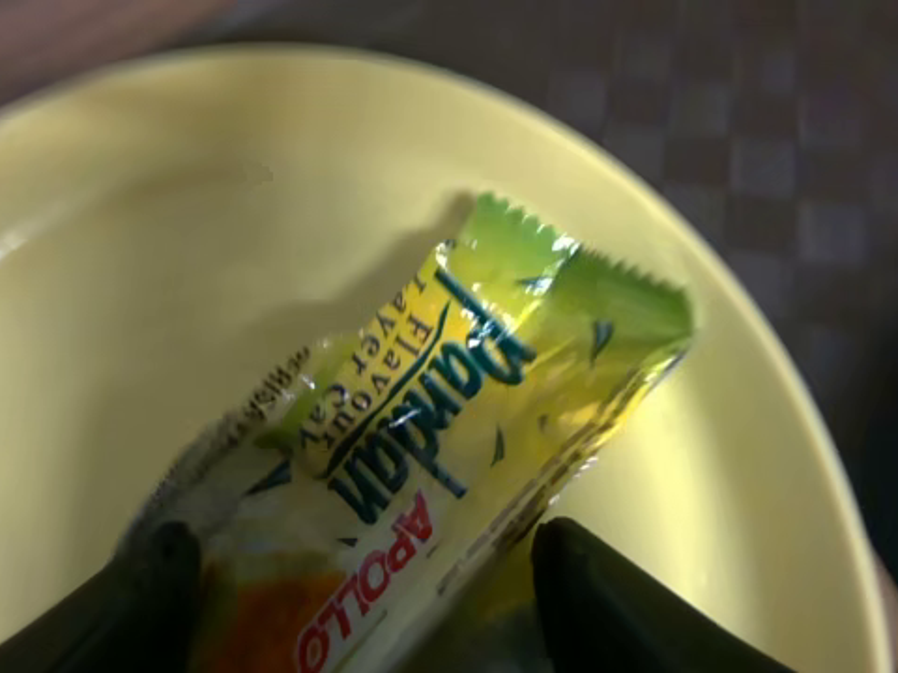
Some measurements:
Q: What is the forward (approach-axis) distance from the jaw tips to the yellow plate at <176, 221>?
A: 1.9 inches
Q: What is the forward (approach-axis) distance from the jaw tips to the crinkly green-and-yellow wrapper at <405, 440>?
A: 0.4 inches
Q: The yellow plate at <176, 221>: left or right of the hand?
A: left
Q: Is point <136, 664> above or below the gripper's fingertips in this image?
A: below
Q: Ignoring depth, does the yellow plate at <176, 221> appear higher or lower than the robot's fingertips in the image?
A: higher
